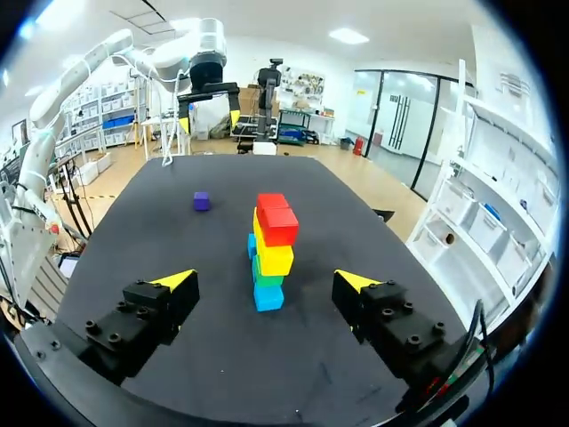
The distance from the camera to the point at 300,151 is 367 centimeters.
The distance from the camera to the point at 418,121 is 250 centimeters.
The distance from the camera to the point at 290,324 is 20 centimeters.
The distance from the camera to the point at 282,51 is 322 centimeters.
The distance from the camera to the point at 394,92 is 287 centimeters.
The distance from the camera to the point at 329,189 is 53 centimeters.
